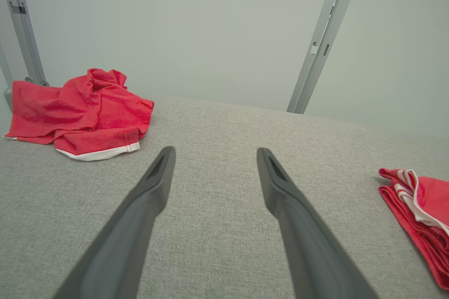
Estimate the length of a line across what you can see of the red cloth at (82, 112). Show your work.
Actual size ≈ 21.0 cm
Opposite edges: (12, 101), (149, 123)
Size in pixels = sqrt((149 - 12)^2 + (123 - 101)^2) = 139 px
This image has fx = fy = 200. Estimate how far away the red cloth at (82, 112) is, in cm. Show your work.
Depth = focal length * actual size / size in pixels = 200 * 21.0 / 139 = 30.2 cm
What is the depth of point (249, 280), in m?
0.172
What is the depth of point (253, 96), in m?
0.771
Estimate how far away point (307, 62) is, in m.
0.694
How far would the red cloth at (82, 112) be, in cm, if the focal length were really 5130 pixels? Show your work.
Depth = focal length * actual size / size in pixels = 5130 * 21.0 / 139 = 775.0 cm
